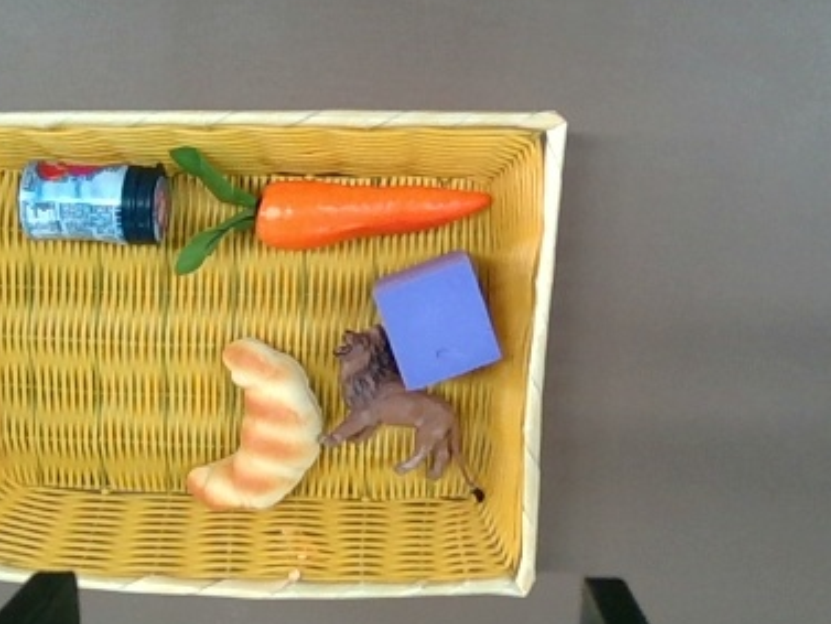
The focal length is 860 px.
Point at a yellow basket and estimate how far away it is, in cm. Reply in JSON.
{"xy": [217, 574], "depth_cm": 53.0}
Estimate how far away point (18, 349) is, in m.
0.56
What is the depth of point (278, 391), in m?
0.53
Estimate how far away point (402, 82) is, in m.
0.54
